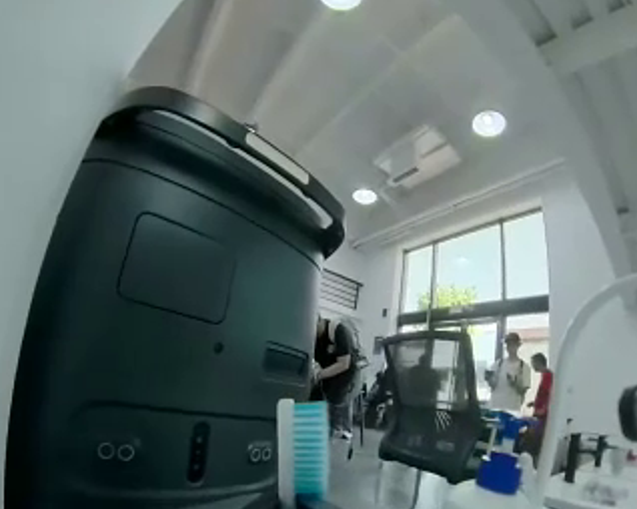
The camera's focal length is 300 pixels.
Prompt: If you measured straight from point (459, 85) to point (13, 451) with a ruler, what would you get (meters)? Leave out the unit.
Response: 5.86

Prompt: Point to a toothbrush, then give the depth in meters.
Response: (297, 499), 0.08m

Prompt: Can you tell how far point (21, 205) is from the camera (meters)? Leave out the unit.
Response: 0.17

